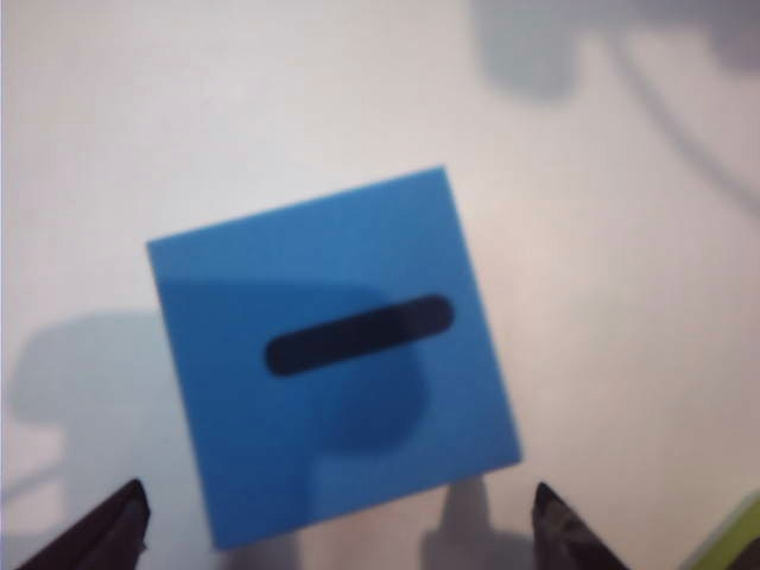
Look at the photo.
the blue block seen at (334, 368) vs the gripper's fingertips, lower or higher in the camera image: higher
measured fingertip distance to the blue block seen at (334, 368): 26 mm
